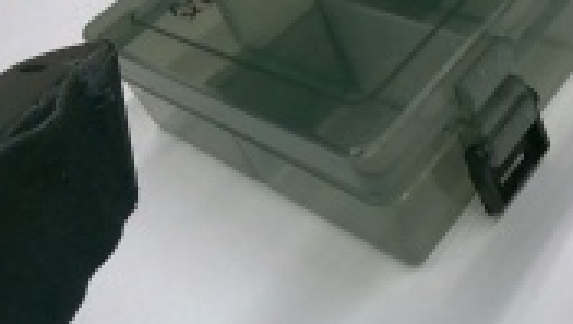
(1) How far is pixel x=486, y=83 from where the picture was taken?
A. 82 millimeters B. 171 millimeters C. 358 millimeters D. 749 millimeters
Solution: B
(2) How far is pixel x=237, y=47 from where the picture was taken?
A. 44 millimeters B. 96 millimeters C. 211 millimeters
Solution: C
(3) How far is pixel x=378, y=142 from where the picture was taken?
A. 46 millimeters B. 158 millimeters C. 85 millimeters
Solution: B
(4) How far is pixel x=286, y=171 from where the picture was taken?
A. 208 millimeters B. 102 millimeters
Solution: A
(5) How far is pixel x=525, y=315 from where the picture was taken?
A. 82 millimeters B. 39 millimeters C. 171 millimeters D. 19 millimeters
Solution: C
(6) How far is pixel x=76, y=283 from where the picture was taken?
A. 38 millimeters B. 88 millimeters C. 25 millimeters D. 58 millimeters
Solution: B
